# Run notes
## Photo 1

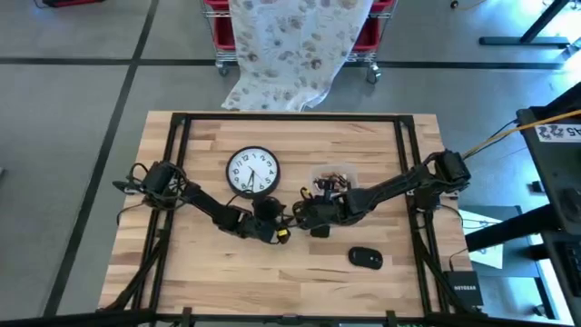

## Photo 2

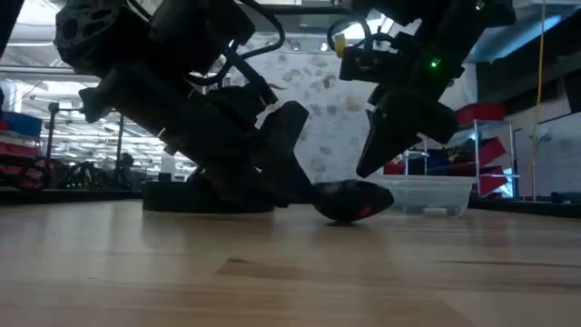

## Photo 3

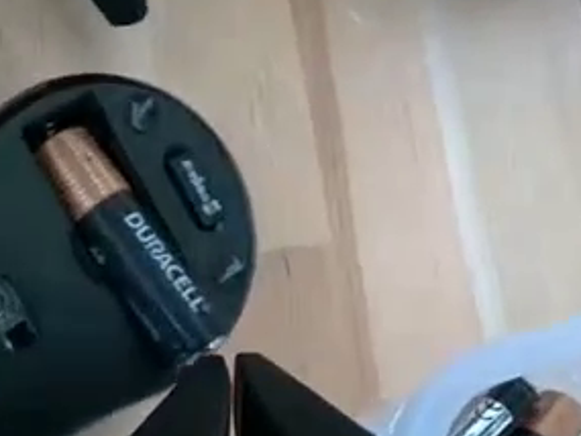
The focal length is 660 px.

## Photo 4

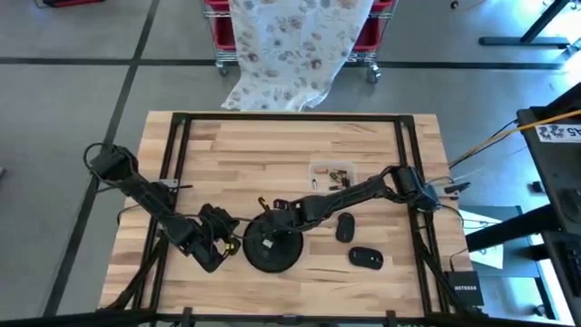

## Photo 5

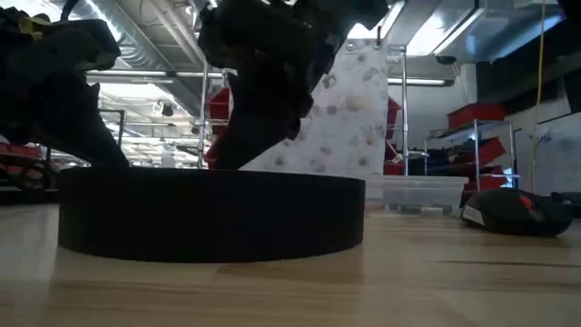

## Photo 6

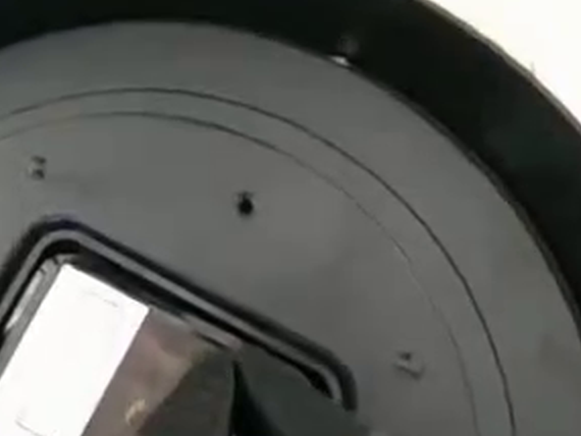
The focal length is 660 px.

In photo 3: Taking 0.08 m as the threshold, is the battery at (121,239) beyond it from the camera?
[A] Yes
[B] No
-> A
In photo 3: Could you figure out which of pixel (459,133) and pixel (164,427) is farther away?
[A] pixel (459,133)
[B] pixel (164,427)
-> A
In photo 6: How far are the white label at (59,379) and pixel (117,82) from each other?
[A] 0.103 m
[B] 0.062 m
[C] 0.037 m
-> B
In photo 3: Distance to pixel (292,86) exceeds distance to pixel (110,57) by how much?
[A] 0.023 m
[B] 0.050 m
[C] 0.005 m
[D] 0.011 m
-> A
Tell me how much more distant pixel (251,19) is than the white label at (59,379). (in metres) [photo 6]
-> 0.023 m.
